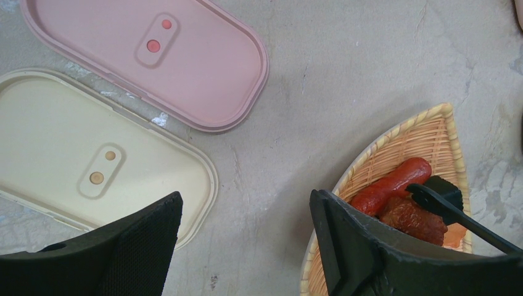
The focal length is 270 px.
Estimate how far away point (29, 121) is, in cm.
20.1
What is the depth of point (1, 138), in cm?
19.7
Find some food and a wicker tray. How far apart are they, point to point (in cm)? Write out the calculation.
Food: at (412, 172), depth ≈ 25.8 cm
Wicker tray: at (424, 137), depth ≈ 26.7 cm
Offset in the image plane ≈ 3.9 cm
Depth offset = 26.7 − 25.8 = 0.9 cm
Distance = √(offset in the image plane² + depth offset²) = √(3.9² + 0.9²) = 4.0 cm
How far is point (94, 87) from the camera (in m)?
0.213
